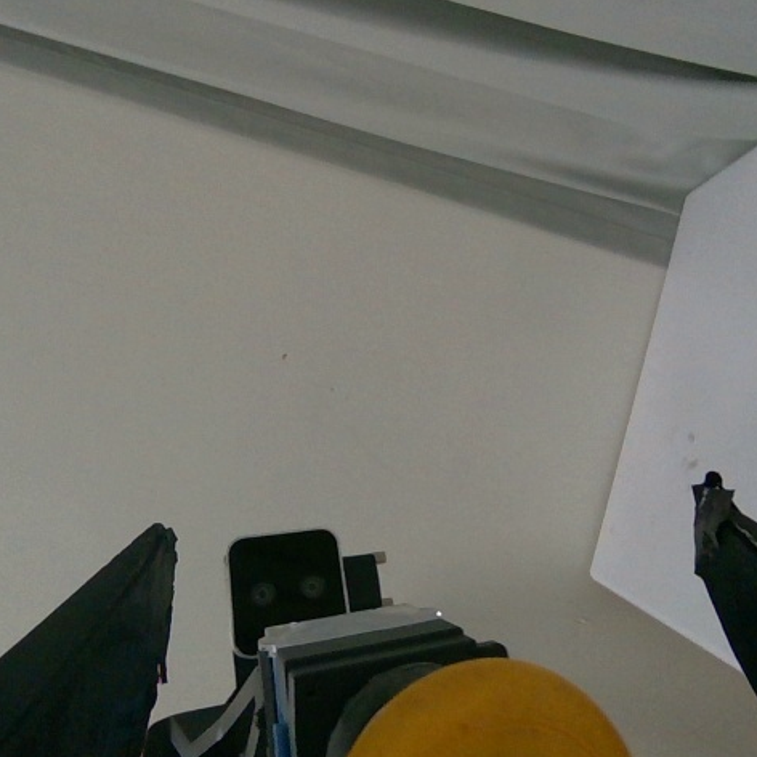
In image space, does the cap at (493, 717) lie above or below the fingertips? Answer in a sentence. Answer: In the picture, the cap at (493, 717) is below the fingertips.
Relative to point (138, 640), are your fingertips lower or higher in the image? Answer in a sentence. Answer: In the image, the fingertips appear higher than point (138, 640).
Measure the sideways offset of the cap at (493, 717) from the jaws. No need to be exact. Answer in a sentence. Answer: The side-to-side move that centers the gripper on the cap at (493, 717) is 7 millimeters right.
